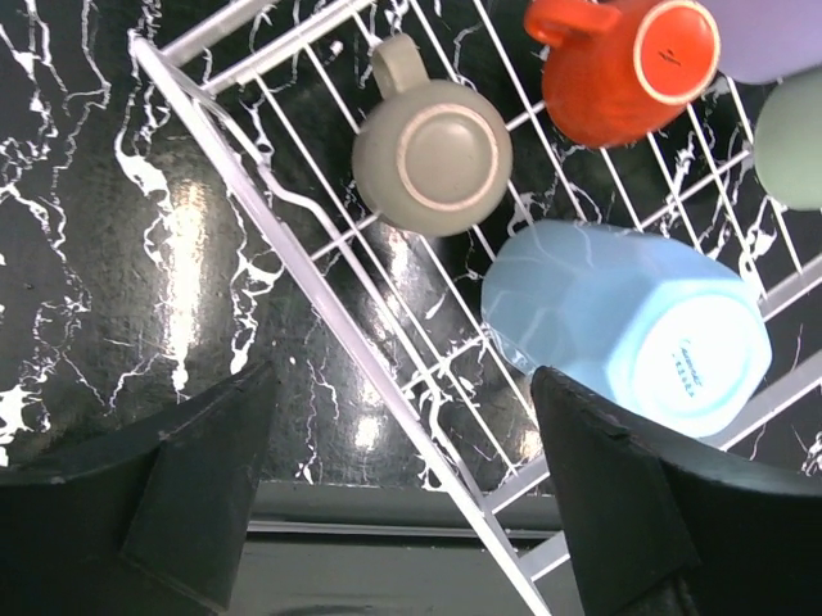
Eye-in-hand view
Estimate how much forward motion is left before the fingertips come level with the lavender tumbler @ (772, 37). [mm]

165mm

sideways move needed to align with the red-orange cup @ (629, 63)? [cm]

right: 8.6cm

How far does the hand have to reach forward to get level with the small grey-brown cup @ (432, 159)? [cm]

8.5cm

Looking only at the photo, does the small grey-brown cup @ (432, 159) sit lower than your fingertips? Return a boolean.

false

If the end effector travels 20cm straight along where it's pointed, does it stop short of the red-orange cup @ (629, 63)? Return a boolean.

false

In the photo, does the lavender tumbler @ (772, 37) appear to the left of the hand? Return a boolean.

false

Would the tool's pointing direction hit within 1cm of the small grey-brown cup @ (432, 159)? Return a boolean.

false

